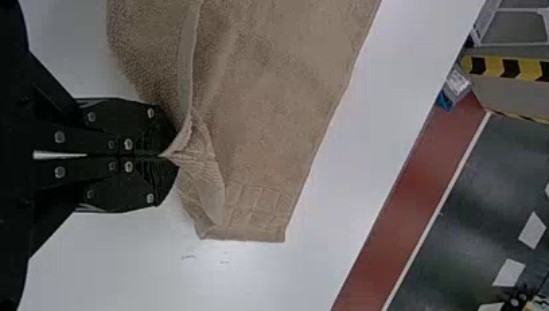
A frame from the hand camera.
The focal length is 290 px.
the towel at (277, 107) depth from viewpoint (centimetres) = 31.7
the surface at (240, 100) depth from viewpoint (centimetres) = 29.1
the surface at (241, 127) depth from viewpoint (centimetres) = 30.0
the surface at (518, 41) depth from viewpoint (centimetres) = 177.1
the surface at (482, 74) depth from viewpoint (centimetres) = 196.1
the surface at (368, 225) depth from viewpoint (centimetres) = 50.2
